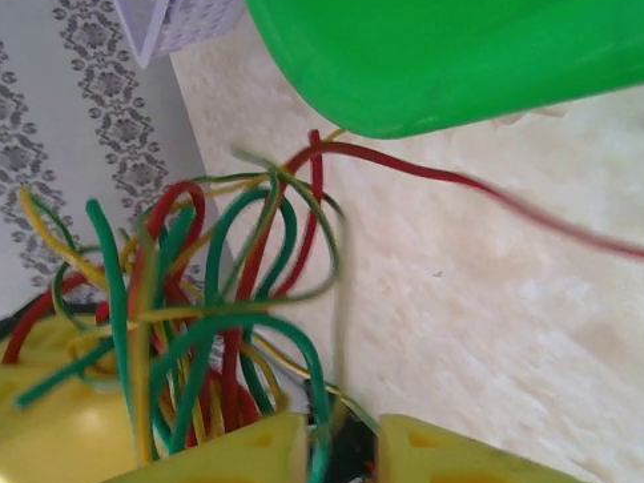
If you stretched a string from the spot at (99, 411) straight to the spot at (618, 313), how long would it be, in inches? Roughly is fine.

About 8in, straight-line.

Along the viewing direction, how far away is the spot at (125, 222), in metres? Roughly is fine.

Estimated at 0.70m.

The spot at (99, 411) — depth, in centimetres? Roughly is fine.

The depth is 11cm.

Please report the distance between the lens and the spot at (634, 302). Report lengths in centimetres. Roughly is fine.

Around 20cm.

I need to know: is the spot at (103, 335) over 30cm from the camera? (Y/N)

N

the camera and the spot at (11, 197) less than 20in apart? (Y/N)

N

